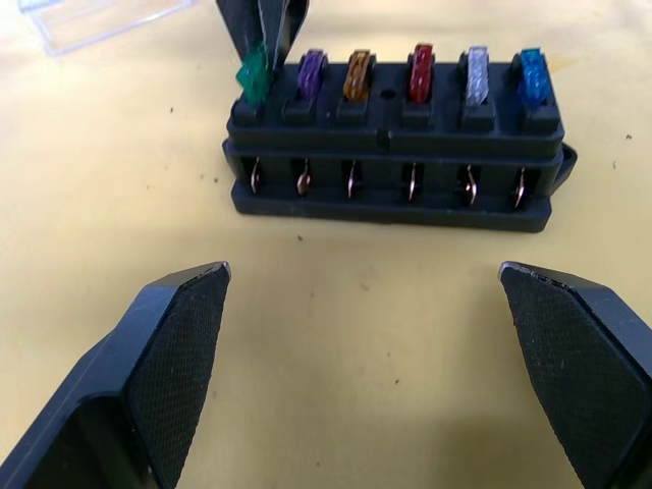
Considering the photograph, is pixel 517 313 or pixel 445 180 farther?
pixel 445 180

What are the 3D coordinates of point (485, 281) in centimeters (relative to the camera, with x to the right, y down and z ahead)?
(4.5, 0.9, 11.1)

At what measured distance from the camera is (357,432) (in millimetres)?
93

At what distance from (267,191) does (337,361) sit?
5.6 centimetres

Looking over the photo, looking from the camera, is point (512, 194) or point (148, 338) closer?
point (148, 338)

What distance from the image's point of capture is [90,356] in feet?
0.206

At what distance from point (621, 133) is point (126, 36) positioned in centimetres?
23.1

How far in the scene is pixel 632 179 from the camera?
0.407 feet

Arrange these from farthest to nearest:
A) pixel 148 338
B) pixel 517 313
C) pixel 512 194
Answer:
pixel 512 194, pixel 517 313, pixel 148 338

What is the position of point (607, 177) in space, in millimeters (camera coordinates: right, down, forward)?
(90, -22, 126)

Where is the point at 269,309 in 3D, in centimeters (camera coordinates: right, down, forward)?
(-1.5, 1.7, 11.3)

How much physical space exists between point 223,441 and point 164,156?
0.106 meters

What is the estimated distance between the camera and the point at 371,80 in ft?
0.392

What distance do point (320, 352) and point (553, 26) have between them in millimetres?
180

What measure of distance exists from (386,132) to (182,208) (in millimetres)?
74

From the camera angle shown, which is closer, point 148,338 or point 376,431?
point 148,338

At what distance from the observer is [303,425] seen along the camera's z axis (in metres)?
0.095

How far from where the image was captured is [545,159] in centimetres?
10.4

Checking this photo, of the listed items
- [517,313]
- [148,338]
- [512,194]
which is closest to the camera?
[148,338]

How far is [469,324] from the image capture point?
104 millimetres

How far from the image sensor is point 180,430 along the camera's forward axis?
0.234 ft

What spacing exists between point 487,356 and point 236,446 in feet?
0.209

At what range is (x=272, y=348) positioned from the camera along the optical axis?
107 mm
